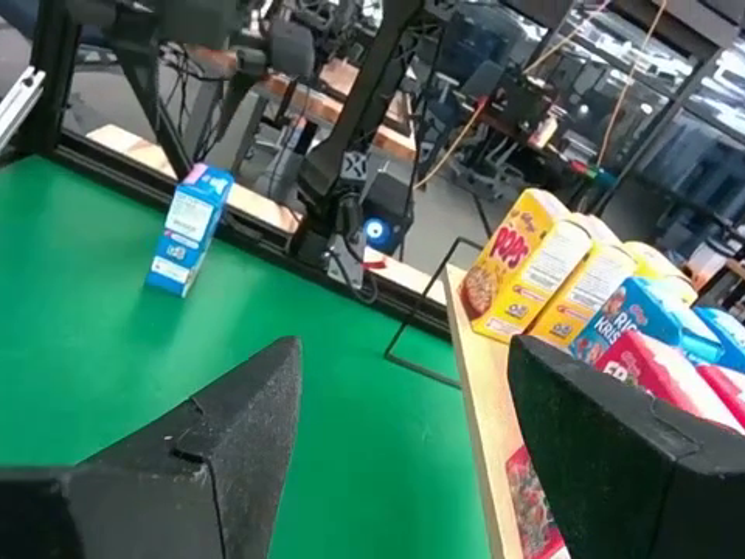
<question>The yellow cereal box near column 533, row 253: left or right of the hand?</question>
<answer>right</answer>
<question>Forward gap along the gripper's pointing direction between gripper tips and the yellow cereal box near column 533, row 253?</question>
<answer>around 0.307 m</answer>
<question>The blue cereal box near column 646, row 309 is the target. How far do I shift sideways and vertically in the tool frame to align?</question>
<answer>0.184 m right, 0.089 m down</answer>
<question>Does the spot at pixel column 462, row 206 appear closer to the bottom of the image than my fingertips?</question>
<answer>no</answer>
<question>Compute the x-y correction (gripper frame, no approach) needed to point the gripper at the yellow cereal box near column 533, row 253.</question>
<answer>0.127 m right, 0.075 m down</answer>
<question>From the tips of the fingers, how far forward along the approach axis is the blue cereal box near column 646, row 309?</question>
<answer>around 0.225 m</answer>
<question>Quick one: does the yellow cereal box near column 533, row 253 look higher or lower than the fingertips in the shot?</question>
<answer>higher</answer>
